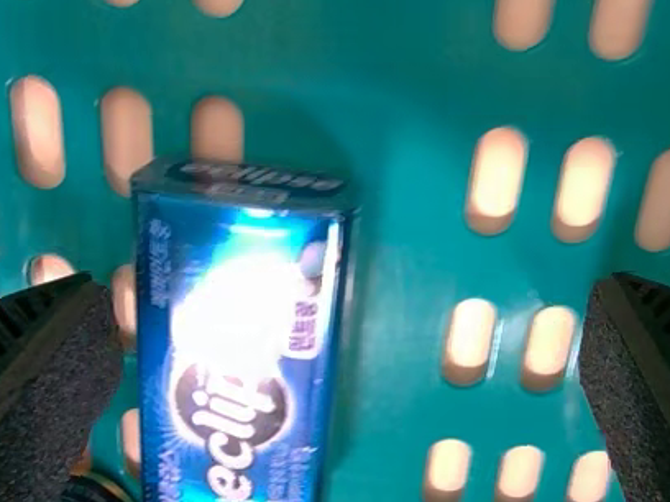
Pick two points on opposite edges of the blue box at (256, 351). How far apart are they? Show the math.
Real size ≈ 3.6 cm
Opposite edges: (138, 340), (336, 359)
Size in pixels = sqrt((336 - 138)^2 + (359 - 340)^2) = 199 px
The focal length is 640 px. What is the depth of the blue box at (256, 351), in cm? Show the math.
Distance = focal length * real size / size in pixels = 640 * 3.6 / 199 = 11.6 cm
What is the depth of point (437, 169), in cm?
13.0
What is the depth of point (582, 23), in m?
0.120
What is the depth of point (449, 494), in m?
0.159
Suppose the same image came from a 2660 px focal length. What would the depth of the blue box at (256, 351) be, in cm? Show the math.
Distance = focal length * real size / size in pixels = 2660 * 3.6 / 199 = 48.1 cm
